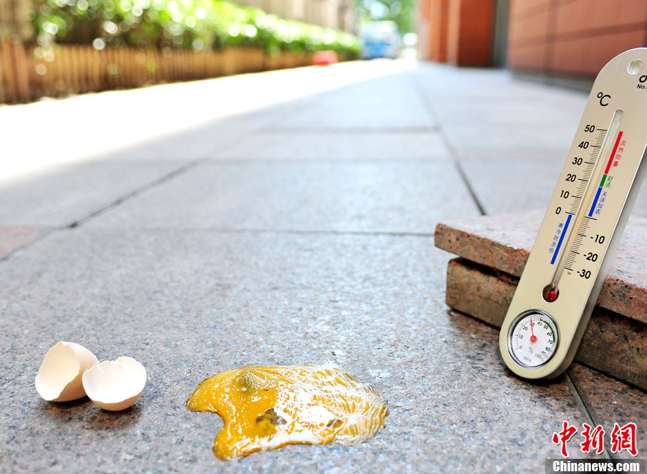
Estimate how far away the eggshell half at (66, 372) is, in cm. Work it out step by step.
Endpoints: (76, 343), (54, 402)
Physical size: about 4.4 cm
Apparent size = sqrt((76 - 54)^2 + (402 - 343)^2) = 63 px
Focal length: about 840 px
Distance = focal length * physical size / apparent size = 840 * 4.4 / 63 = 58.7 cm
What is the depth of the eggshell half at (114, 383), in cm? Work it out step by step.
Endpoints: (81, 380), (146, 380)
Physical size: about 4.5 cm
Apparent size = 146 - 81 = 65 px
Distance = focal length * physical size / apparent size = 840 * 4.5 / 65 = 58.2 cm
